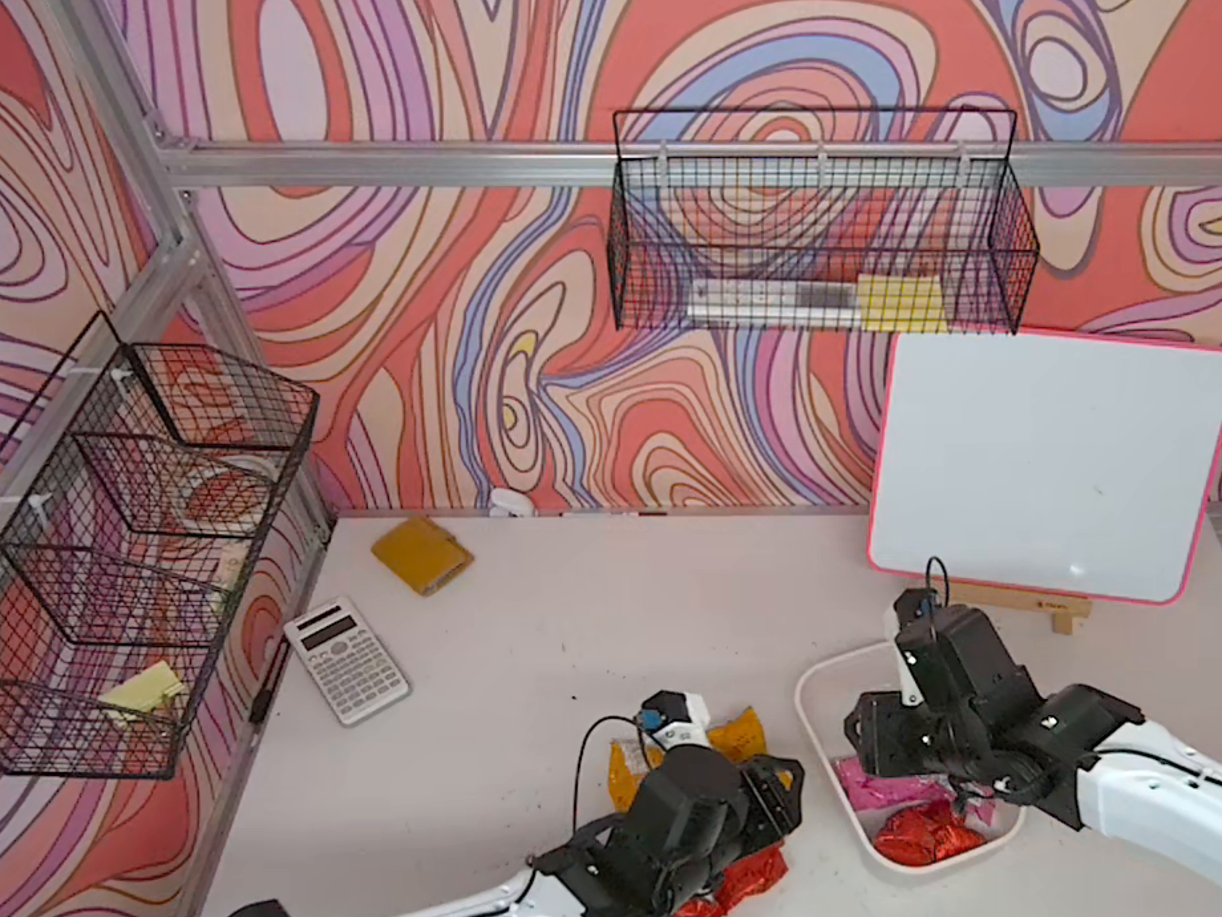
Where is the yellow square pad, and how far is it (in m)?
(427, 556), 1.180 m
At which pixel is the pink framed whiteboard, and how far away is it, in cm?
(1049, 465), 102.7 cm
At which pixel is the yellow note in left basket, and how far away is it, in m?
(153, 689), 0.725 m
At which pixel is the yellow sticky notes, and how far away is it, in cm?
(893, 302), 83.6 cm
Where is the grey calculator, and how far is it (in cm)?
(343, 657), 106.9 cm
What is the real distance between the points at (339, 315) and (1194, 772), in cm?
94.6
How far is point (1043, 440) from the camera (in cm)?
101.7
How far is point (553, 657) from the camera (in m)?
1.088
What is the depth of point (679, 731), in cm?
78.5
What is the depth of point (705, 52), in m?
0.863
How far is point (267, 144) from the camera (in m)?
0.906
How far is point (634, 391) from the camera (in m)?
1.136
